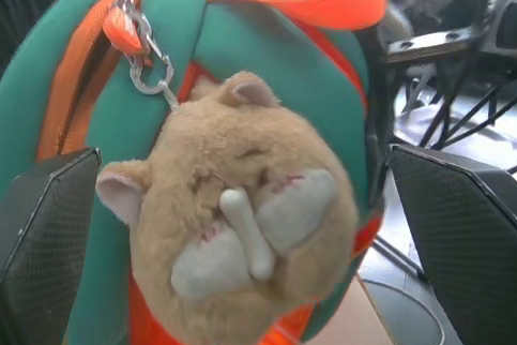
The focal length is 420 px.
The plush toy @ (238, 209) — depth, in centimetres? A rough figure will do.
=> approximately 11 cm
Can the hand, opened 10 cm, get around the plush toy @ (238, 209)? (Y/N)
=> Y
